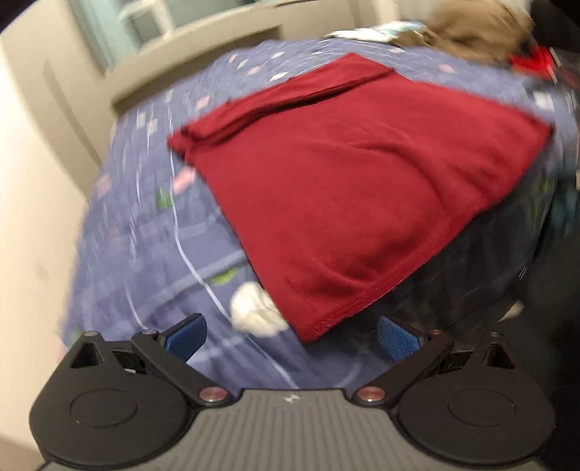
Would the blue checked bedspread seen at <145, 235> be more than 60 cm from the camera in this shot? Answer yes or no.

No.

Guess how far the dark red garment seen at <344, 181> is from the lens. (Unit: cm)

Roughly 23 cm.

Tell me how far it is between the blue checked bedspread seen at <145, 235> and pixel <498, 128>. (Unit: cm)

About 43 cm apart.

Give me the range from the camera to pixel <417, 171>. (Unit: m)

Estimated at 0.21 m.

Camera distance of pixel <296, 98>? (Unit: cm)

It's roughly 40 cm from the lens.

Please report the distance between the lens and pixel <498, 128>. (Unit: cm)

It's roughly 21 cm from the lens.

